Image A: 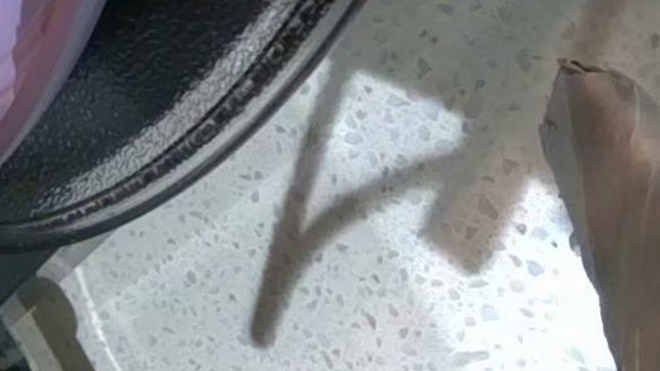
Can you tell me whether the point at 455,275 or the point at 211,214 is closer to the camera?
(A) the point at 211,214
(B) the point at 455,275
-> B
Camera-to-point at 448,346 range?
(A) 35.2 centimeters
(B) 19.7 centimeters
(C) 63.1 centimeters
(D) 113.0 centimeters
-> B
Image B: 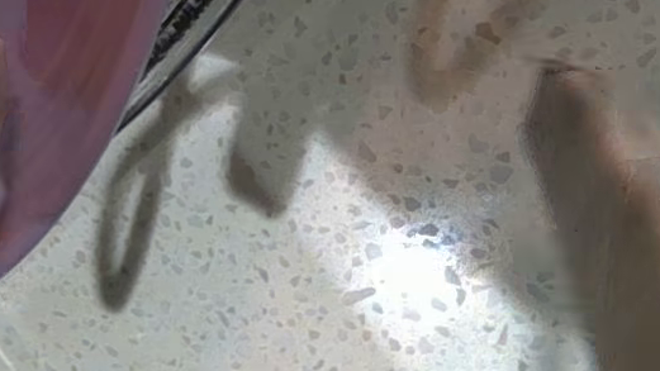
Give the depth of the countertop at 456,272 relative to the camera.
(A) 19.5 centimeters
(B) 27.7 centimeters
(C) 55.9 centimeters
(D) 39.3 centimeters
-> A
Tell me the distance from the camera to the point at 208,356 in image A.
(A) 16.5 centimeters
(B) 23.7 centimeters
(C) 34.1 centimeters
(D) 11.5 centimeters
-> B
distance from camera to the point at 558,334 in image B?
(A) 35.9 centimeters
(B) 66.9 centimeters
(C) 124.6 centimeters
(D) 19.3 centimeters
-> D
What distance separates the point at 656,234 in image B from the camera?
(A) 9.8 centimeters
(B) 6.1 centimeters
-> A
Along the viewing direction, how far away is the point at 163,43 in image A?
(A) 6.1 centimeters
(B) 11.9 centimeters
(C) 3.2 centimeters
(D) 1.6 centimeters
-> B
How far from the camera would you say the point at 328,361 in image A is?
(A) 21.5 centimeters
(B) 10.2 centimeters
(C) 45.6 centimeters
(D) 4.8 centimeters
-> A
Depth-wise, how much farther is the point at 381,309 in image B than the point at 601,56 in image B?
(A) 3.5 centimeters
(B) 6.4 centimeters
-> A
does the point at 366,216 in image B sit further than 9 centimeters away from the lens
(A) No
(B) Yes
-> B
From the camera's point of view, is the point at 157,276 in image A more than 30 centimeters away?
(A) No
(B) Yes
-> A
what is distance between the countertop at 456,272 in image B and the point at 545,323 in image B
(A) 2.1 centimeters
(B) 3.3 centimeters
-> A
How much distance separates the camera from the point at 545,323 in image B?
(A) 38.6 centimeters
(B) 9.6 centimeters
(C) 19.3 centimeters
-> C
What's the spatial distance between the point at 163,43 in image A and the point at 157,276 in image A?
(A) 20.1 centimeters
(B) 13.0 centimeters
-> B
